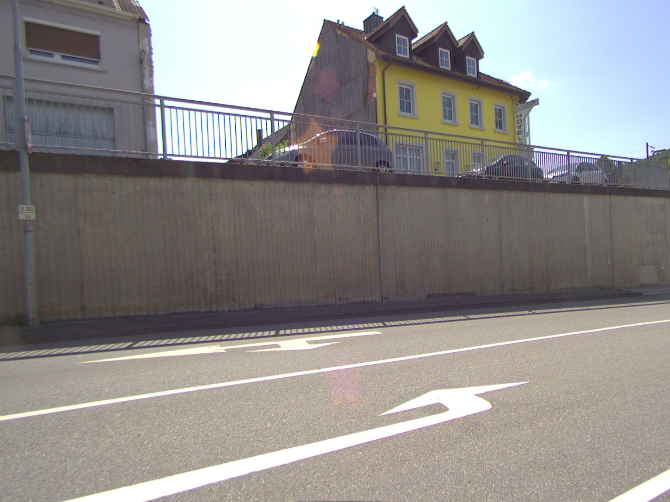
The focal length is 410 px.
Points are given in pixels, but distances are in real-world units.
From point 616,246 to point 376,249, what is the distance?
503 inches

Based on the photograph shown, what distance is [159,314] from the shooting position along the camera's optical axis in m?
8.60

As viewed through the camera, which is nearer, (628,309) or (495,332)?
(495,332)

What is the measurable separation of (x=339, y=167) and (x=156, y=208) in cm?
502

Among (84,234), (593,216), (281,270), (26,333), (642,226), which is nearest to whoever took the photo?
(26,333)

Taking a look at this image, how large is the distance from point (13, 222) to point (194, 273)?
3.22 m

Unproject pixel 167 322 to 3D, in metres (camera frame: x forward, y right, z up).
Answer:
(7.92, -3.18, -1.30)

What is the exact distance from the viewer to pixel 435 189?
12.5 metres

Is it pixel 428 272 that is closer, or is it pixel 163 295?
pixel 163 295

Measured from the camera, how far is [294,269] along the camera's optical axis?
10120 mm

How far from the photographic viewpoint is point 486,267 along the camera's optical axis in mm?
13501

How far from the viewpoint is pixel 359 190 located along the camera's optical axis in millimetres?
11090

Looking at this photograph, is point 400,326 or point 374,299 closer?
point 400,326

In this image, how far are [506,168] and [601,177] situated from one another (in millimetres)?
6277

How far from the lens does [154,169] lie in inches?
335

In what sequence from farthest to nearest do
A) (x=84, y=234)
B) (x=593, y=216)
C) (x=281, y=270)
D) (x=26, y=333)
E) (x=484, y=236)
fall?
1. (x=593, y=216)
2. (x=484, y=236)
3. (x=281, y=270)
4. (x=84, y=234)
5. (x=26, y=333)

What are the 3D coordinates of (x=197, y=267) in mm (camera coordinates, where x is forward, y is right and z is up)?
(9026, -2984, -351)

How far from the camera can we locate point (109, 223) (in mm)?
8224

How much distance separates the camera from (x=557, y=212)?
50.8 ft

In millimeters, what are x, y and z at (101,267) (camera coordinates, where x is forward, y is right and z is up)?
(8126, -4535, -308)

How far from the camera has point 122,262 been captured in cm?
832

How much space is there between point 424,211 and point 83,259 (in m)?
8.68

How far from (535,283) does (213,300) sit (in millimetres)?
11518
